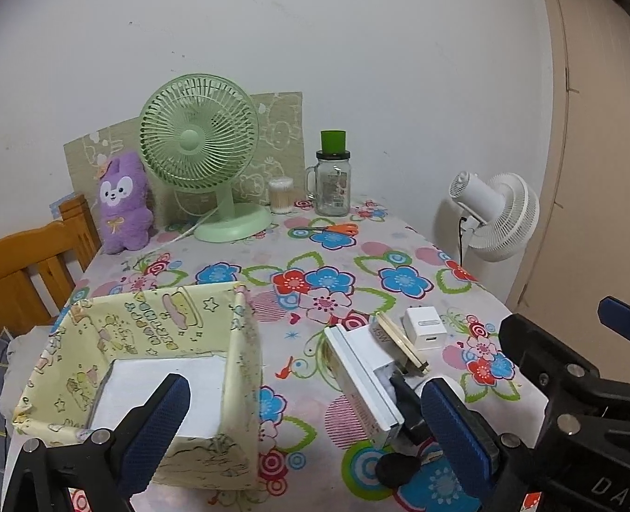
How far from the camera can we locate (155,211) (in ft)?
2.042

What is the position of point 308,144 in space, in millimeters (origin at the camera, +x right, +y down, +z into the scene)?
(-14, -278, 673)

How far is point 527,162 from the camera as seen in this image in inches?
35.17

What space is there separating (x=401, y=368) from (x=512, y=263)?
48.82 inches

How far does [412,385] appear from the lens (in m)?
0.250

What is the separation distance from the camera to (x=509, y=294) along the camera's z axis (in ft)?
3.972

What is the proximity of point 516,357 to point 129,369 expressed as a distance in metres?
0.347

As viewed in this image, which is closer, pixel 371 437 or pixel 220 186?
pixel 371 437

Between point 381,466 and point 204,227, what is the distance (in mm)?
527

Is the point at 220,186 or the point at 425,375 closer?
the point at 425,375

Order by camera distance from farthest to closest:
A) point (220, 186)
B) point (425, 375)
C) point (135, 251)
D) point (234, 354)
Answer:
point (135, 251) > point (220, 186) > point (425, 375) > point (234, 354)

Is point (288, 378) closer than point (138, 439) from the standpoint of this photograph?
No

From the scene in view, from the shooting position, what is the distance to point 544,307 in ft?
3.269

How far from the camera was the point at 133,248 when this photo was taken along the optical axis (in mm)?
533

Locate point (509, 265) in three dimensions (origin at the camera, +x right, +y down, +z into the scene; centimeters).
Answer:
(92.5, 1.3, 113.6)

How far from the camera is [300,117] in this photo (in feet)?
2.082

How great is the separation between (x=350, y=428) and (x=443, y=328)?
0.152m

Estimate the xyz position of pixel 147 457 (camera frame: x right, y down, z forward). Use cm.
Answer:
(-5.3, 6.1, 6.1)

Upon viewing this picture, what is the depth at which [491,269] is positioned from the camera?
3.665 feet

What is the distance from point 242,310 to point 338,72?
637 millimetres

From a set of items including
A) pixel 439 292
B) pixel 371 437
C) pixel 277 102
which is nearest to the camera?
pixel 371 437

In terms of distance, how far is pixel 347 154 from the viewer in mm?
573

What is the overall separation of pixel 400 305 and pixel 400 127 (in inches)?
22.20
